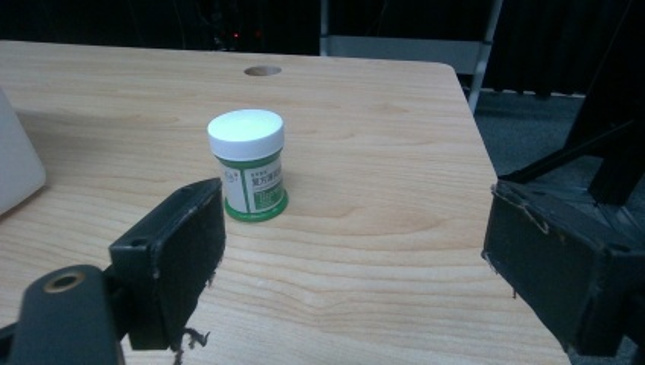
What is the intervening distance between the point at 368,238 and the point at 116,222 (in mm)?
148

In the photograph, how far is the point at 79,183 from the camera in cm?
22.8

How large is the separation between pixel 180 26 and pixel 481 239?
185.0cm

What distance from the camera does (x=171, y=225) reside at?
2.78 inches

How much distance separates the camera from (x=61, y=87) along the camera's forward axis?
0.389 meters

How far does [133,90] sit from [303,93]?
197 mm

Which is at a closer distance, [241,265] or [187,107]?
[241,265]

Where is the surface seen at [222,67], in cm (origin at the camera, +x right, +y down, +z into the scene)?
(-13.6, -15.7, 45.2)

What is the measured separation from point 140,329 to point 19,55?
2.170 ft

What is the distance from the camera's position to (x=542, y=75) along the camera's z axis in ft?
5.990

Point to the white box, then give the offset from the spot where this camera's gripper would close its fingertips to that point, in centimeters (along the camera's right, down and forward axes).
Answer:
(15, 166), offset (-19.3, -1.6, 8.6)

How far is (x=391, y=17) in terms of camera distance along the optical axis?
5.468 feet

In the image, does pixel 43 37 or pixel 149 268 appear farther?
pixel 43 37

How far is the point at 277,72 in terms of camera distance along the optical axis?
434 millimetres

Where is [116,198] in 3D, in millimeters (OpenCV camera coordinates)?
(-133, 11, 213)

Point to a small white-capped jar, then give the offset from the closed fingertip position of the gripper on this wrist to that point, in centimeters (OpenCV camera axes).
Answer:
[248,163], offset (-4.7, -1.6, 6.0)

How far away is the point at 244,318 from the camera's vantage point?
143mm

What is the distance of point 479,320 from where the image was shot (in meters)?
0.142

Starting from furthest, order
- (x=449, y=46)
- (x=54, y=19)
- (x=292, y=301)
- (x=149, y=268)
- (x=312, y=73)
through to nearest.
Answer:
1. (x=54, y=19)
2. (x=449, y=46)
3. (x=312, y=73)
4. (x=292, y=301)
5. (x=149, y=268)
